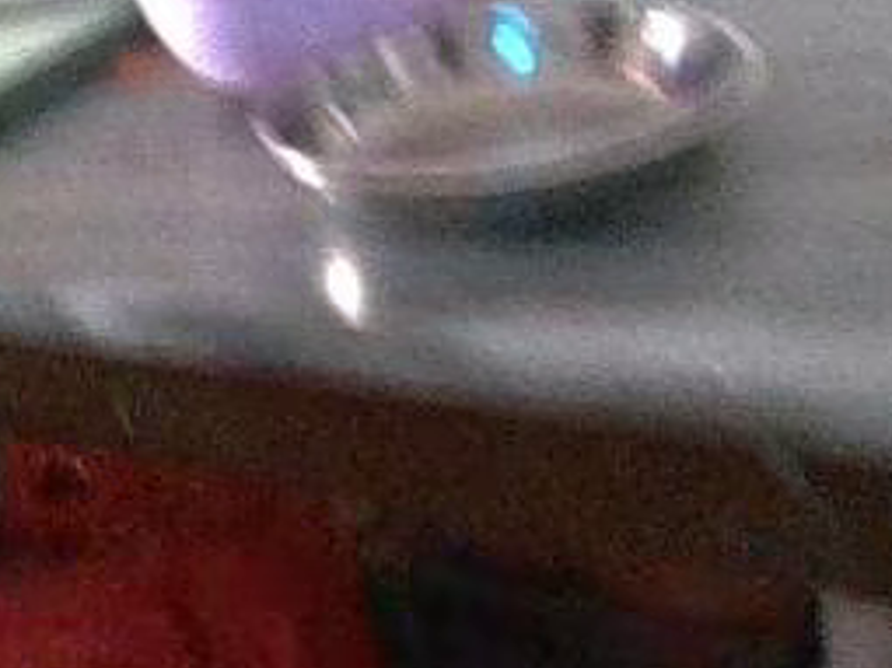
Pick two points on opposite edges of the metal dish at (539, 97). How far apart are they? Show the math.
Real size ≈ 14.3 cm
Edges: (281, 162), (752, 44)
Size in pixels = sqrt((752 - 281)^2 + (162 - 44)^2) = 486 px
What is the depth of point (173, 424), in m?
0.452
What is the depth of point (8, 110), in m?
0.589
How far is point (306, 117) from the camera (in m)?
0.466
